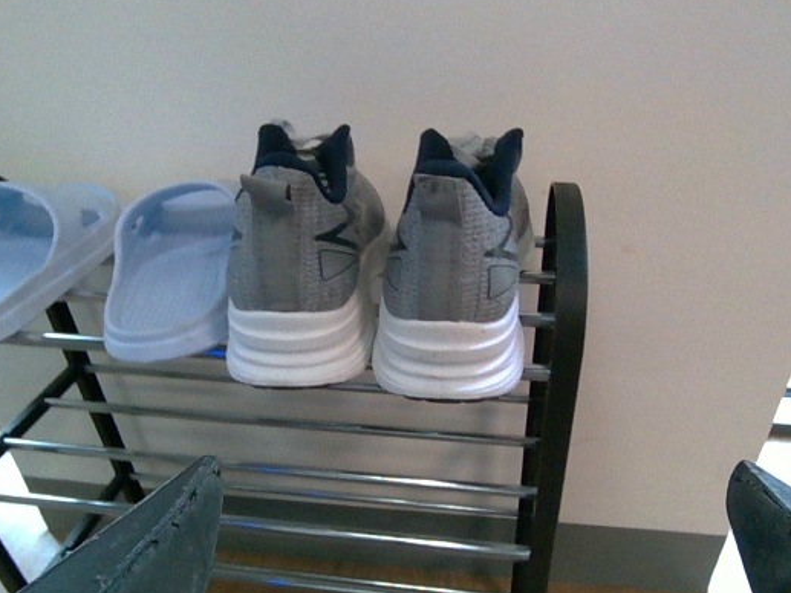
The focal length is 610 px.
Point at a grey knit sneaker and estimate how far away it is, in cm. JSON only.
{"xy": [450, 337], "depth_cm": 29.9}
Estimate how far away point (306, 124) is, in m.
0.490
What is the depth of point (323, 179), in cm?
29.6
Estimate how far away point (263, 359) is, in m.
0.317
